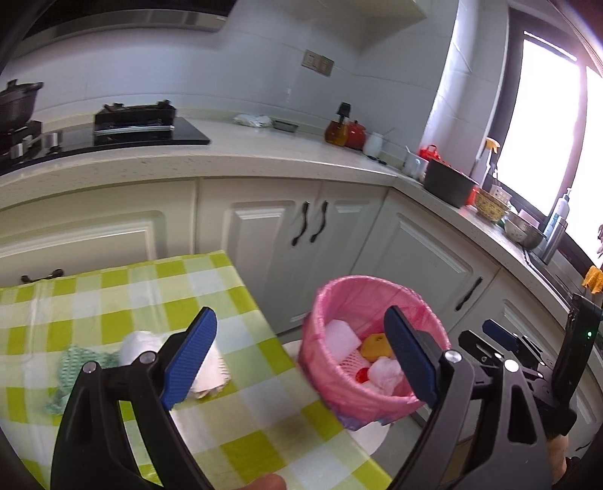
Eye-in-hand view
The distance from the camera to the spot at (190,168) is 0.322 m.
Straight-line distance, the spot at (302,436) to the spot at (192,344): 0.230 m.
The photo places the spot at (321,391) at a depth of 0.262 m.
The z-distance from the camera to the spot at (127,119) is 0.365 m.
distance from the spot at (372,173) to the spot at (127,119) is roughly 0.647 m
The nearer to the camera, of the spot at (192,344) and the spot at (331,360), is the spot at (192,344).
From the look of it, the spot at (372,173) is 0.591 m from the camera.
